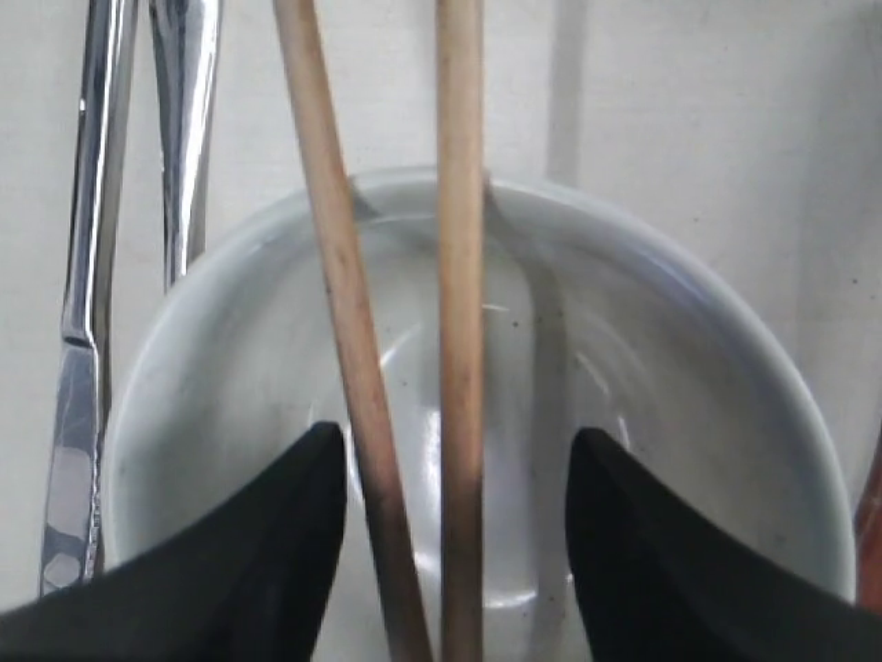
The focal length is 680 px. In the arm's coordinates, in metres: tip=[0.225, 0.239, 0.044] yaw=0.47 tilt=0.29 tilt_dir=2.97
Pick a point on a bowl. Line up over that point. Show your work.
Bowl: pixel (662, 359)
Going straight down, the gripper lands at: (489, 407)
Gap right in the picture ≈ 0.038 m
Gap up in the picture ≈ 0.020 m
Picture right, in the arm's axes = (cos(yaw), sin(yaw)) = (cos(0.47), sin(0.47)) = (0.892, 0.453)
Picture up, in the arm's axes = (-sin(yaw), cos(yaw)) = (-0.453, 0.892)
Move = gap right × picture right + gap up × picture up = 0.038 × (0.892, 0.453) + 0.020 × (-0.453, 0.892) = (0.025, 0.035) m
New position = tip + move = (0.225, 0.239) + (0.025, 0.035) = (0.250, 0.274) m
Length of the move = √(0.025² + 0.035²) = 0.043 m
Lined up already (within 0.02 m)? 0.043 ≥ 0.02, so no
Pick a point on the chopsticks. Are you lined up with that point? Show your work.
Chopsticks: pixel (462, 276)
Going straight down, the gripper lands at: (489, 407)
Gap right in the picture ≈ 0.002 m
Gap up in the picture ≈ 0.040 m
Picture right, in the arm's axes = (cos(yaw), sin(yaw)) = (cos(0.47), sin(0.47)) = (0.892, 0.453)
Picture up, in the arm's axes = (-sin(yaw), cos(yaw)) = (-0.453, 0.892)
Move = gap right × picture right + gap up × picture up = 0.002 × (0.892, 0.453) + 0.040 × (-0.453, 0.892) = (-0.016, 0.037) m
New position = tip + move = (0.225, 0.239) + (-0.016, 0.037) = (0.209, 0.276) m
Length of the move = √((-0.016)² + 0.037²) = 0.040 m
Lined up (within 0.02 m)? 0.040 ≥ 0.02, so no
